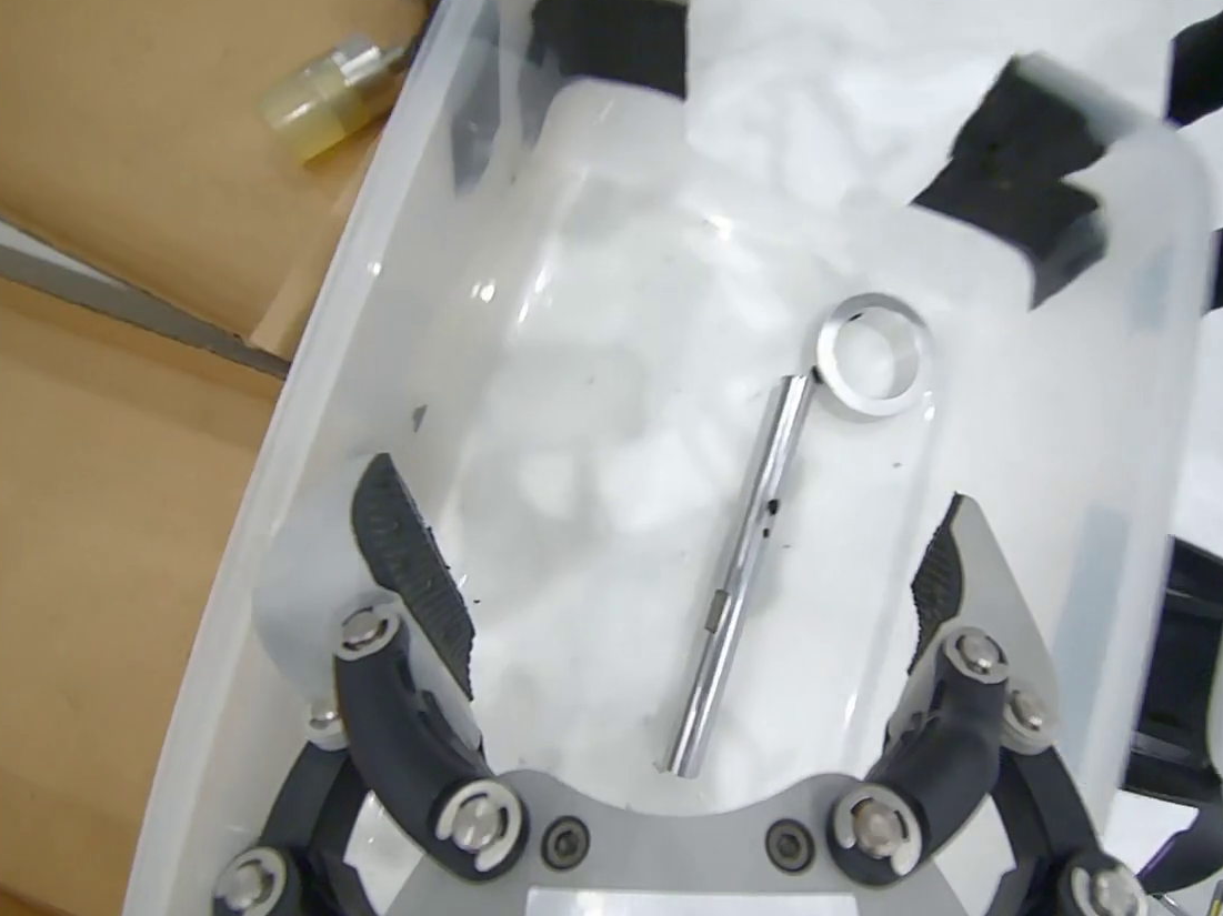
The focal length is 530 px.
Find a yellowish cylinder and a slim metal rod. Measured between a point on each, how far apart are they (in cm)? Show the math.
Yellowish cylinder: pixel (318, 99), depth: about 17.1 cm
Slim metal rod: pixel (740, 565), depth: about 20.2 cm
Gap across the image: about 21.8 cm
Depth gap = 20.2 - 17.1 = 3.1 cm
Total distance = sqrt(gap across the image^2 + depth gap^2) = sqrt(21.8^2 + 3.1^2) = 22.0 cm
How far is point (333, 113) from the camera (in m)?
0.17
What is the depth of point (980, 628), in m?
0.09
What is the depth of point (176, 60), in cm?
18.3
